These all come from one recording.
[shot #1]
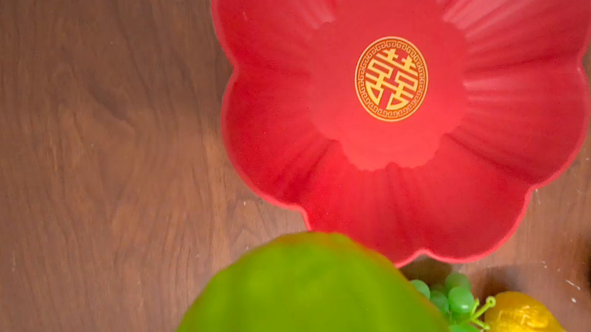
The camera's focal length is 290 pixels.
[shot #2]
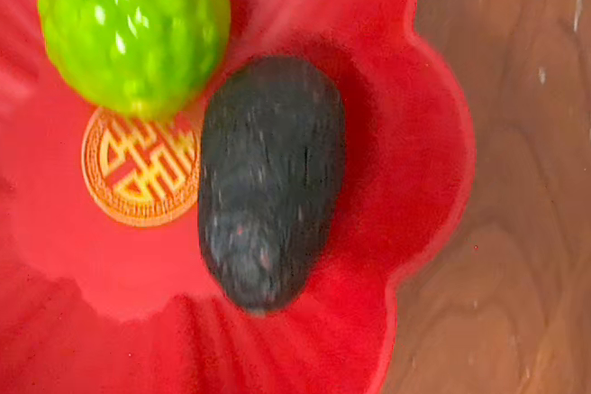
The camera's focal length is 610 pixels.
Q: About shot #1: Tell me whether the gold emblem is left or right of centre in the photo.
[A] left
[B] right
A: [B]
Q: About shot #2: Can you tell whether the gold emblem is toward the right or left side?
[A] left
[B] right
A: [A]
